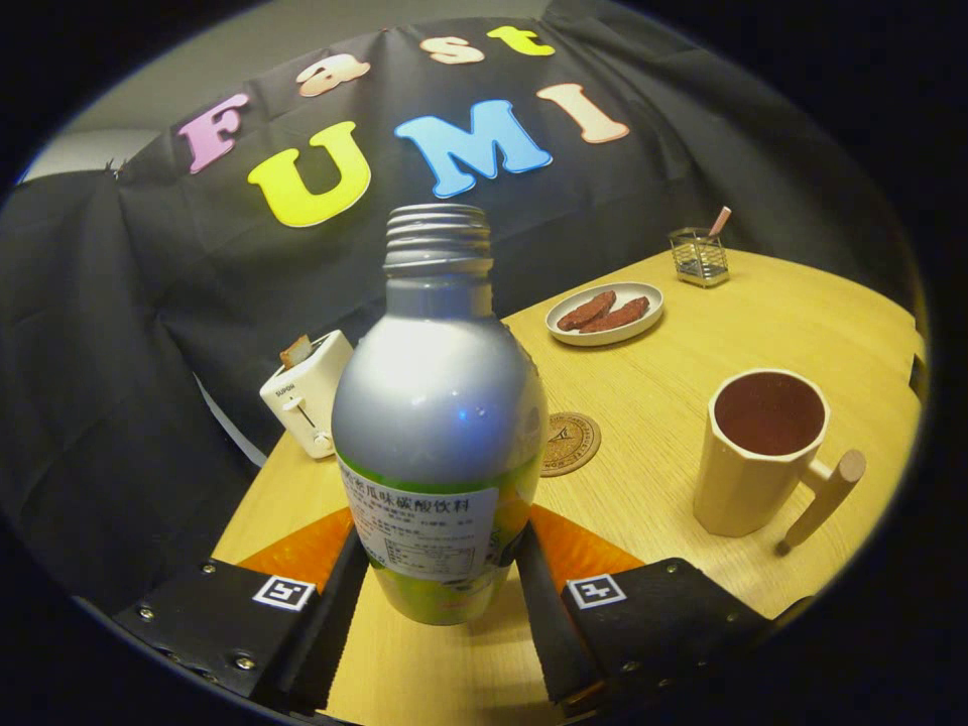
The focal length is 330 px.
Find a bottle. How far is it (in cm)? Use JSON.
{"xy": [441, 401], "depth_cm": 7.4}
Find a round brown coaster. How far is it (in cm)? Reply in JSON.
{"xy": [576, 432], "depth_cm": 29.4}
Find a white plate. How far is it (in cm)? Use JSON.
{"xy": [629, 290], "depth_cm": 49.8}
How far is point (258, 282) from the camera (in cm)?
66.7
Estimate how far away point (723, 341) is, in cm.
29.2
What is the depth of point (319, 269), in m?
0.675
